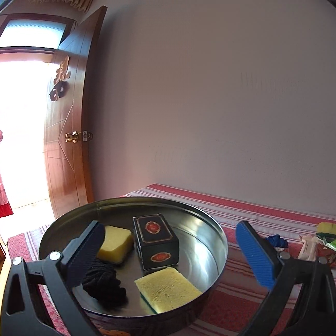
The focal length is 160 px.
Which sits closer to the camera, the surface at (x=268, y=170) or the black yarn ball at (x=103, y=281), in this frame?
black yarn ball at (x=103, y=281)

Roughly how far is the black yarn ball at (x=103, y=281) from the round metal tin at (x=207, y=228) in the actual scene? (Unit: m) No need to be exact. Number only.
0.17

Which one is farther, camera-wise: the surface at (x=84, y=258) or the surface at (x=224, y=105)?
surface at (x=224, y=105)

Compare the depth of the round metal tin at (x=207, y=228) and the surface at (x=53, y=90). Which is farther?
surface at (x=53, y=90)

